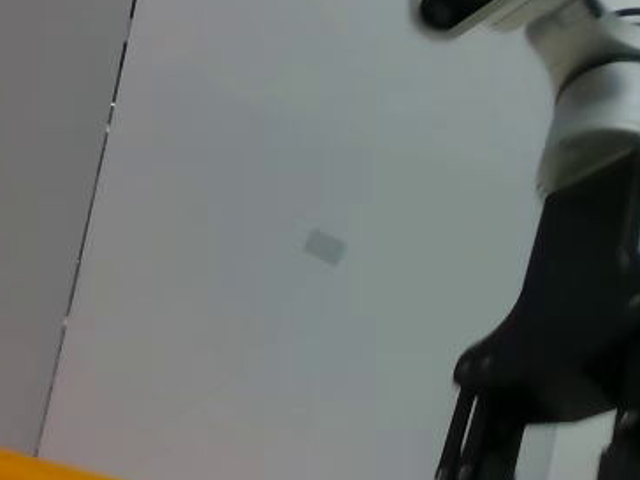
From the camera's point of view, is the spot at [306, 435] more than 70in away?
no
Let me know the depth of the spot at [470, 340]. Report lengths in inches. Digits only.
32.3
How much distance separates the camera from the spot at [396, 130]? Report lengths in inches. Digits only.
33.1
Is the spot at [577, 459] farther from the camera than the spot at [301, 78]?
yes
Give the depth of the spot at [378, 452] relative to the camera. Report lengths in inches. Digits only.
32.6
